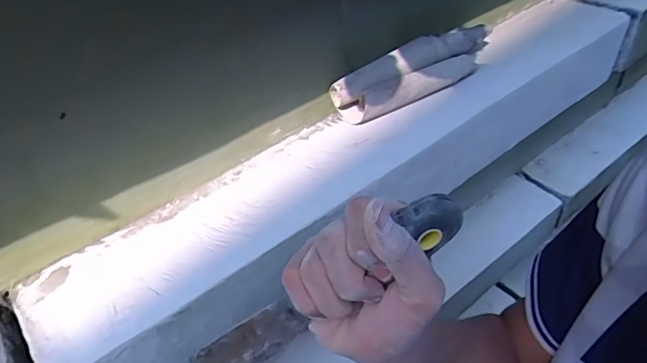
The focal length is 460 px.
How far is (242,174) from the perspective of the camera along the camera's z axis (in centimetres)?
35.8

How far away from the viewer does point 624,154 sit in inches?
28.51

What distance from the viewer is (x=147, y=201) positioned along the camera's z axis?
0.328 meters

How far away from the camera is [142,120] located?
296 mm

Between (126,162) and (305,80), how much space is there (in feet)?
0.478

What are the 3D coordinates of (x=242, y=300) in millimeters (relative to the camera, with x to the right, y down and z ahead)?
(-54, 80, 309)

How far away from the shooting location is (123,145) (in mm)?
295

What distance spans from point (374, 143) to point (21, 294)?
0.863 feet

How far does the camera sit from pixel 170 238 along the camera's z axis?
316 millimetres

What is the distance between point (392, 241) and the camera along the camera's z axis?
0.227 metres

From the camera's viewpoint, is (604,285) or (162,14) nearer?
(162,14)

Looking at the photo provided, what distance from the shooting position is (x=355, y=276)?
0.805ft

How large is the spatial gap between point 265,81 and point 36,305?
8.26 inches

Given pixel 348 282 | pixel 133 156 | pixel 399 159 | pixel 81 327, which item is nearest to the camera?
pixel 348 282

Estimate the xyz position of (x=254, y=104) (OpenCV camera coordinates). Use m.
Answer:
(-0.052, -0.059, 0.351)

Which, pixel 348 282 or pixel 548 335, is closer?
pixel 348 282

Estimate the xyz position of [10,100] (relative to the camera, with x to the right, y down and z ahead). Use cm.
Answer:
(-16.5, -4.3, 24.5)

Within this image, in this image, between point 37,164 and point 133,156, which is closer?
point 37,164

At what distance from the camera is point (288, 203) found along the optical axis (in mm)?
330

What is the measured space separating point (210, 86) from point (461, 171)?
23.1 centimetres

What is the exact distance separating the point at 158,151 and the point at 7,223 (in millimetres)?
96

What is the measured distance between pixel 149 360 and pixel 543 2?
0.511 metres

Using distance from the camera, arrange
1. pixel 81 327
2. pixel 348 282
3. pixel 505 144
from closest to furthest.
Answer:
pixel 348 282 < pixel 81 327 < pixel 505 144
